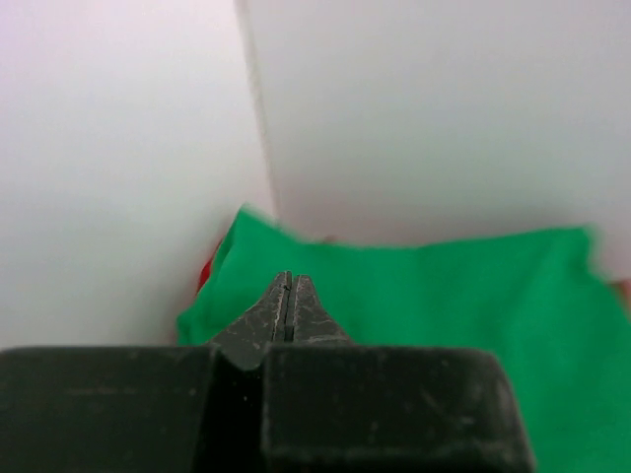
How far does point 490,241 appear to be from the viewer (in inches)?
8.32

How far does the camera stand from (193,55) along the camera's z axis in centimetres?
18.5

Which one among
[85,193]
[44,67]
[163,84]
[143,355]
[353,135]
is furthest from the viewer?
[353,135]

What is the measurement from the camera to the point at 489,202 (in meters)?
0.227

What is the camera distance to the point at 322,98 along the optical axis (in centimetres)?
21.9

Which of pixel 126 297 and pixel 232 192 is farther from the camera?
pixel 232 192

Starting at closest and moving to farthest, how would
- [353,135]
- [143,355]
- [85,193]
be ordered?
[143,355] < [85,193] < [353,135]

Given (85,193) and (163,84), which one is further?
(163,84)

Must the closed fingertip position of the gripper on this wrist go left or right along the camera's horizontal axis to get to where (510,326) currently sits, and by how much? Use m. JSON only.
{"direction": "right", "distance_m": 0.097}

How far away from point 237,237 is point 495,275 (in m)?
0.133

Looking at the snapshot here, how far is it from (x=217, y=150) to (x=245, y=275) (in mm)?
78

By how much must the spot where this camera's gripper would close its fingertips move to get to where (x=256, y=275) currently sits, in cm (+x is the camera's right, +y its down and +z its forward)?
(-2.0, 0.1, 4.3)

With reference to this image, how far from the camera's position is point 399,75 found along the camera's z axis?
0.196 meters

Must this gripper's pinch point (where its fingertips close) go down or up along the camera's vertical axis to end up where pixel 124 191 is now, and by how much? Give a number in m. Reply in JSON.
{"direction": "up", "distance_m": 0.038}

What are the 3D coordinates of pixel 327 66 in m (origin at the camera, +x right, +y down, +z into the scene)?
(0.011, -0.093, 0.206)

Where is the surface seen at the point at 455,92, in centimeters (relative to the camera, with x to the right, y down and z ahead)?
(7.3, -7.4, 19.2)

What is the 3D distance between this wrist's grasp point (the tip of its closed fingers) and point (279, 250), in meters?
0.062

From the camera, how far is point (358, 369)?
0.109 feet

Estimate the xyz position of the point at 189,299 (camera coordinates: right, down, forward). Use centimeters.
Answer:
(-7.1, 3.5, 23.2)

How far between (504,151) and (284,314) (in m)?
0.164

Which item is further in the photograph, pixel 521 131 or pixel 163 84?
pixel 521 131

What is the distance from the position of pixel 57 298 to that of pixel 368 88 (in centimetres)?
17.6

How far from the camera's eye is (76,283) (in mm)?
158

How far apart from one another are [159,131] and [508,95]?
166 mm

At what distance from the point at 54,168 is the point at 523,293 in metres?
0.207

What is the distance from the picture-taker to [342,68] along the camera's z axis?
0.204 m

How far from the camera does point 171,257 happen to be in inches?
8.19
